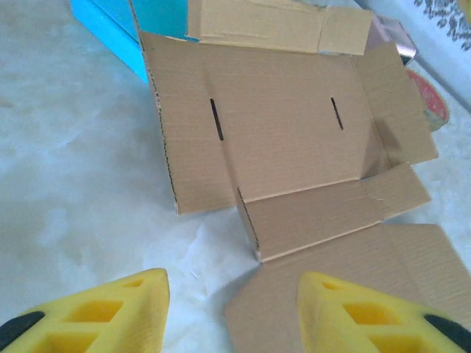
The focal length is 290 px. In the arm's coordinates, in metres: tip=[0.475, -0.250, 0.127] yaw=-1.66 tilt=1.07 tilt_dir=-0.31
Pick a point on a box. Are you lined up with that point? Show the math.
Box: pixel (303, 136)
Going straight down, the gripper lands at: (168, 322)
Gap right in the picture: about 0.108 m
Gap up in the picture: about 0.168 m
Picture right, in the arm's axes = (cos(yaw), sin(yaw)) = (cos(-1.66), sin(-1.66)) = (-0.089, -0.996)
Picture up, in the arm's axes = (-sin(yaw), cos(yaw)) = (0.996, -0.089)
Move = gap right * picture right + gap up * picture up = 0.108 * (-0.089, -0.996) + 0.168 * (0.996, -0.089) = (0.158, -0.123) m
Target = tip + move = (0.475, -0.250) + (0.158, -0.123) = (0.633, -0.373) m
Length of the move = sqrt(0.158^2 + (-0.123)^2) = 0.200 m
Lined up (within 0.02 m)? 0.200 >= 0.02, so no
